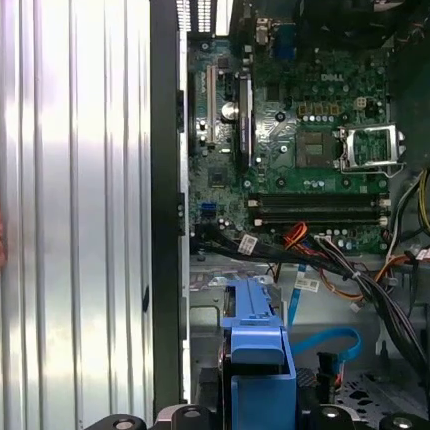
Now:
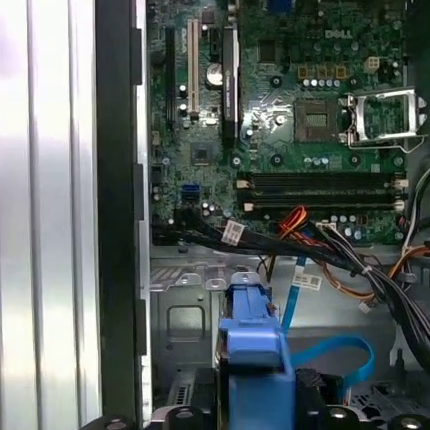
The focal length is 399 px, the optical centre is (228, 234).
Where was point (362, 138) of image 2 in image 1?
[352, 165]
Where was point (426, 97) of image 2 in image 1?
[405, 131]
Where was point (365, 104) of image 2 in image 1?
[354, 136]
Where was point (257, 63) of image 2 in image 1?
[264, 102]
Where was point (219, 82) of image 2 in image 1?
[232, 117]
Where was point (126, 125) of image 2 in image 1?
[173, 164]
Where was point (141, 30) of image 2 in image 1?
[183, 91]
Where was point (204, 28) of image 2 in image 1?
[220, 72]
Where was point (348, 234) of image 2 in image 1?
[341, 245]
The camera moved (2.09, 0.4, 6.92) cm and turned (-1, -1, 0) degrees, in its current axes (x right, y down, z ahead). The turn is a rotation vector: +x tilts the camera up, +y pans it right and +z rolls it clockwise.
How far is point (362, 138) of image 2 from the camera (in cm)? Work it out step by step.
In image 1: (352, 165)
Lens distortion: small
Corrected for the turn = (352, 165) rotated by (1, 1, 0) degrees = (360, 157)
Shift in y = 157 - 138 = 19 px
Pixels from centre = 157 - 234 = -77 px
Depth = (focal length * move down - pixels from centre * move ahead) / shift = (399 * 0.4 - (-77) * 6.92) / 19 = (159.6 - (-532.84)) / 19 = 692.44 / 19 = 36.4 cm
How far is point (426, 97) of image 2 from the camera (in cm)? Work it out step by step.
In image 1: (405, 131)
Lens distortion: small
Corrected for the turn = (405, 131) rotated by (1, 1, 0) degrees = (414, 123)
Shift in y = 123 - 97 = 26 px
Pixels from centre = 123 - 234 = -111 px
Depth = (focal length * move down - pixels from centre * move ahead) / shift = (399 * 0.4 - (-111) * 6.92) / 26 = (159.6 - (-768.12)) / 26 = 927.72 / 26 = 35.7 cm
